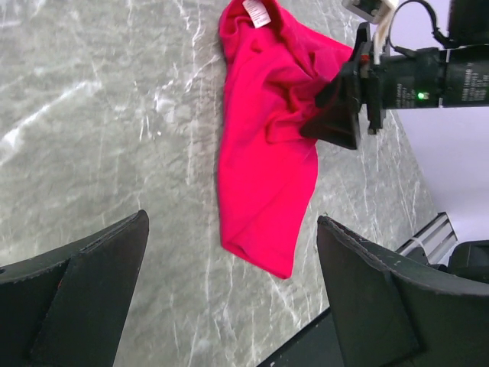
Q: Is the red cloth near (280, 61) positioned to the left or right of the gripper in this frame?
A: right
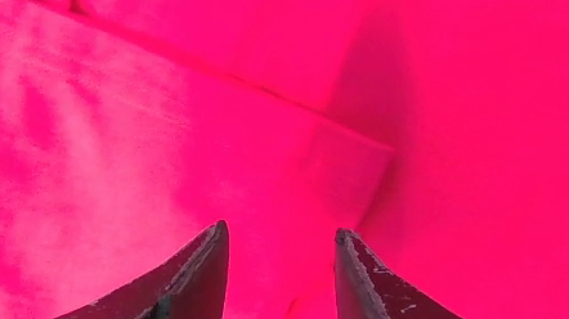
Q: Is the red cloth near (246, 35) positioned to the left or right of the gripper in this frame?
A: left
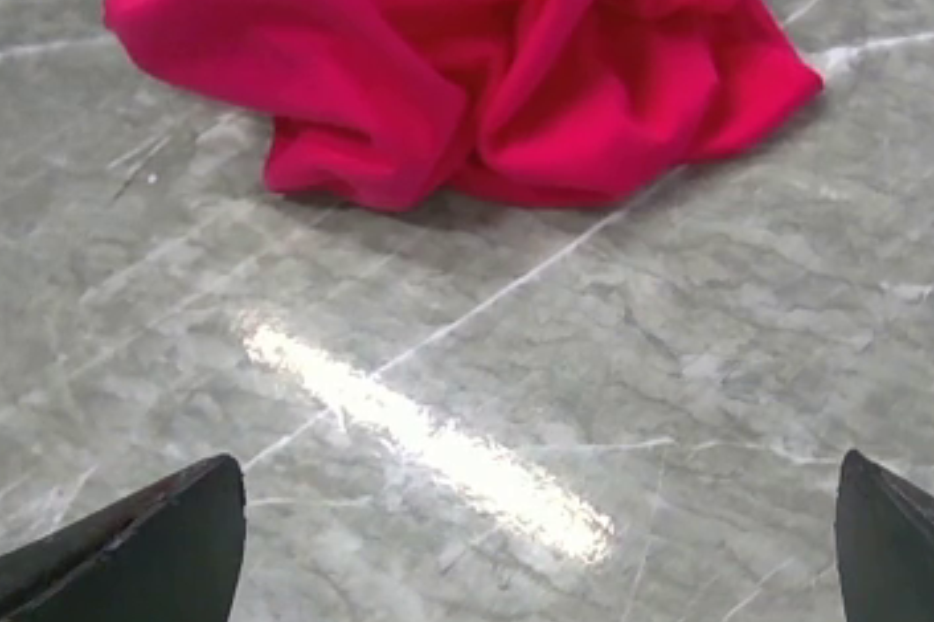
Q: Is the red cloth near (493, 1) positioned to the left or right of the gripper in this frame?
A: left
